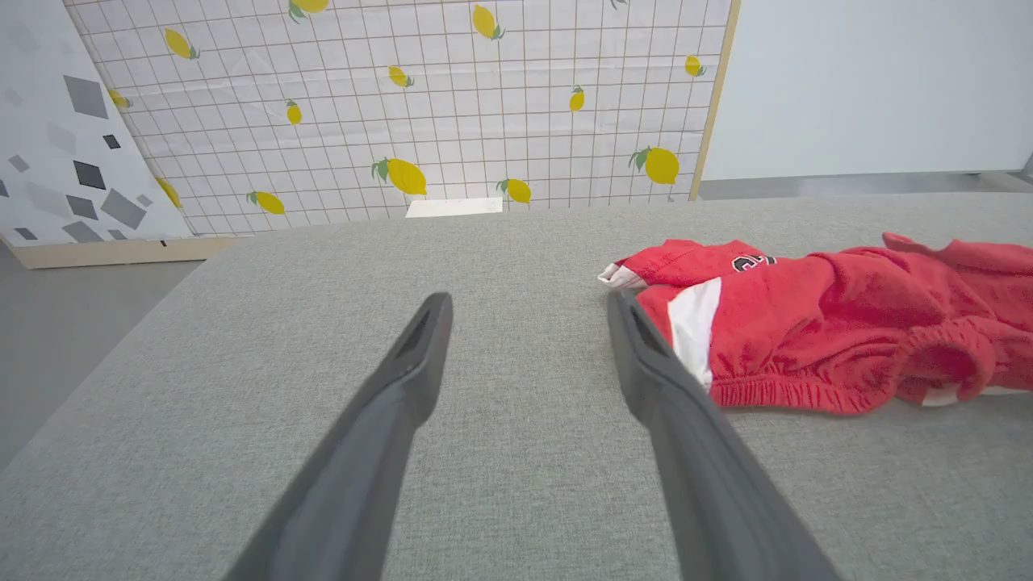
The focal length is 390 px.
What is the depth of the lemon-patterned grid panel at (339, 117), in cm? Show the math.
Real size ≈ 126.2 cm
Opposite edges: (122, 117), (708, 117)
Size in pixels = 708 - 122 = 586 px
Distance = focal length × real size / size in pixels = 390 × 126.2 / 586 = 84.0 cm
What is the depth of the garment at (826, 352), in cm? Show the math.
Real size ≈ 9.1 cm
Opposite edges: (823, 251), (829, 413)
Size in pixels = √((829 - 823)² + (413 - 251)²) = 162 px
Distance = focal length × real size / size in pixels = 390 × 9.1 / 162 = 21.9 cm
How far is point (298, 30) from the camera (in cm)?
72.6
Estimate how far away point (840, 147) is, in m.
1.085
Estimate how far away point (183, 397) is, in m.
0.246
